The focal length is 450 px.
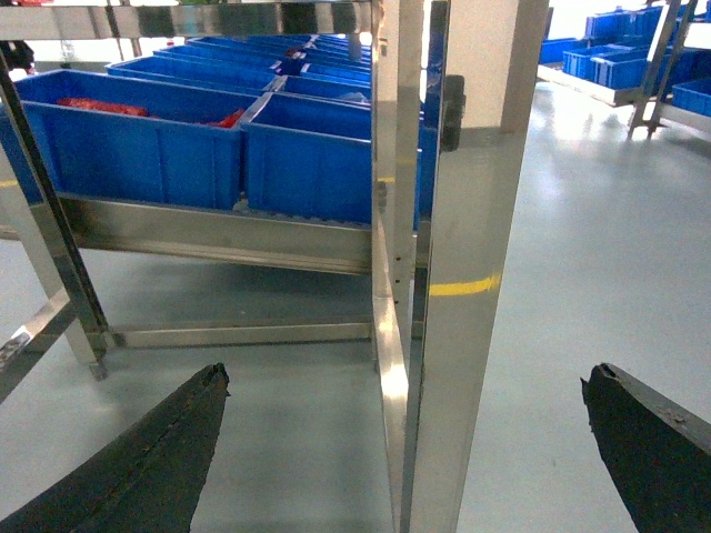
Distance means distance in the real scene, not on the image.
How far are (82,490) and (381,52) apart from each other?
2.190 feet

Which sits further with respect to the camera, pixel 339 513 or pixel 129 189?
pixel 129 189

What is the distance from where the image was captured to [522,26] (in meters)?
0.16

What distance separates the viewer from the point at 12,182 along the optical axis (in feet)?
2.23

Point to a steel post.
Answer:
[444,277]

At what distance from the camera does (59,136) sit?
0.81 metres

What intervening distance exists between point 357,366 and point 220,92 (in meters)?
0.74

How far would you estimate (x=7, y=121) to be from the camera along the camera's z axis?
664mm

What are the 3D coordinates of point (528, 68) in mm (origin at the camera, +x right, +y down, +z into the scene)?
(63, -80, 169)

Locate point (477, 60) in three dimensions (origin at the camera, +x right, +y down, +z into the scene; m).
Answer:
(0.043, -0.081, 0.166)

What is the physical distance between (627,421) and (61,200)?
967mm

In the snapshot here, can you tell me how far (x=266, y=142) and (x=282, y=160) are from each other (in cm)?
4.5

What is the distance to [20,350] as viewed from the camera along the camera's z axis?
686 mm

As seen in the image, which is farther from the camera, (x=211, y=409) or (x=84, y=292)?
(x=84, y=292)

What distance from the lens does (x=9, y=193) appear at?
2.268ft

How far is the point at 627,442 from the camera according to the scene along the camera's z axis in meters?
0.08

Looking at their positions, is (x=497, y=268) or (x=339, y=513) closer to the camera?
(x=497, y=268)

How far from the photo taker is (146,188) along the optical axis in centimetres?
86.7
